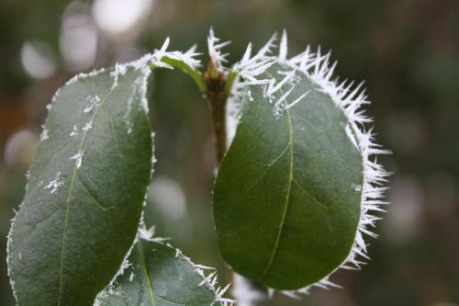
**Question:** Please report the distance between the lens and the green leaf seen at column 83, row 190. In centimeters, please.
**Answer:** The depth is 16.0 centimeters.

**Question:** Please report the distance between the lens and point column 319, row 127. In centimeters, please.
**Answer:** The depth is 16.9 centimeters.

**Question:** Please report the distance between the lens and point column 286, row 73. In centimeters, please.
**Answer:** The depth is 17.3 centimeters.

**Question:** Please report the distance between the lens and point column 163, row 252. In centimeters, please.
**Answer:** The depth is 18.0 centimeters.

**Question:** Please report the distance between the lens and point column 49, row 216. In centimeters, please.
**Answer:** The depth is 16.2 centimeters.

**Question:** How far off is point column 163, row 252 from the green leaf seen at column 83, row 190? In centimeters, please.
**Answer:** Roughly 2.7 centimeters.

